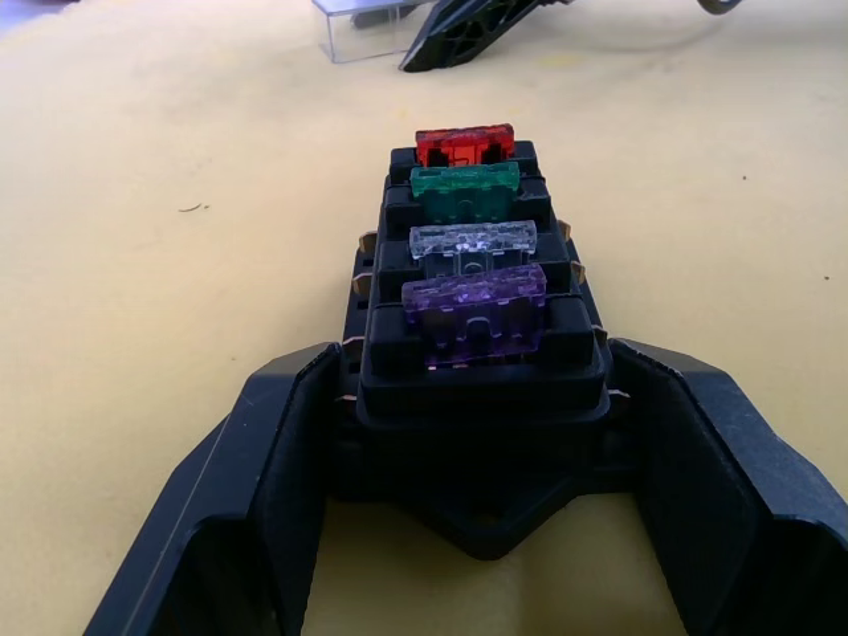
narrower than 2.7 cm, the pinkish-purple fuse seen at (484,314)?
Yep
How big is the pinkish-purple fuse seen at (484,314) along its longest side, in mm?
Probably 20 mm.
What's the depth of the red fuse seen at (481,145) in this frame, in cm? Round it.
Roughly 12 cm.
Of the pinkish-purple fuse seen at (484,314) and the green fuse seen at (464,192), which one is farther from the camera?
the green fuse
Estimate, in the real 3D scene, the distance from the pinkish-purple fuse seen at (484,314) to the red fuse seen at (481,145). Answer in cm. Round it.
Roughly 6 cm.
